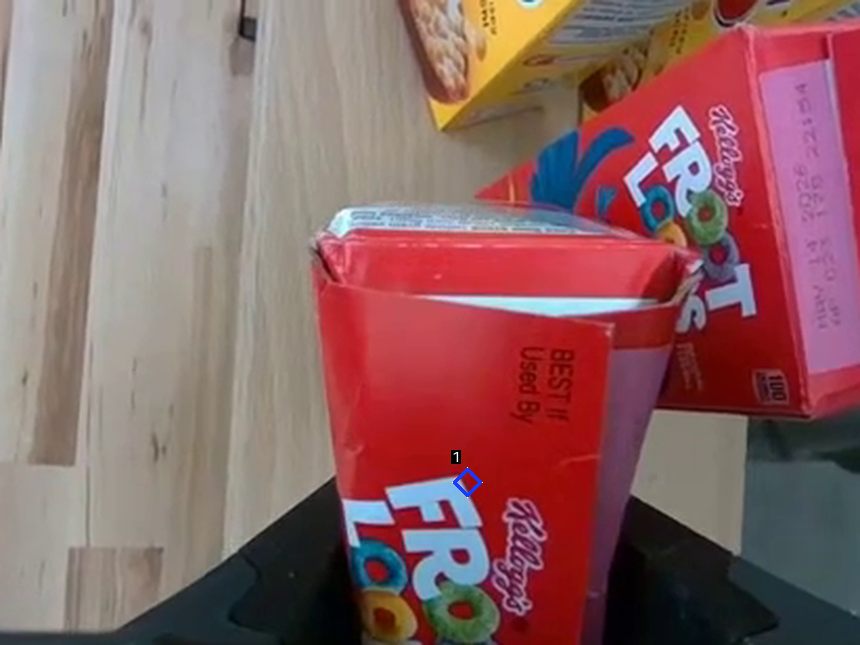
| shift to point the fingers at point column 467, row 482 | 0.00 m to the left, then 0.02 m up |
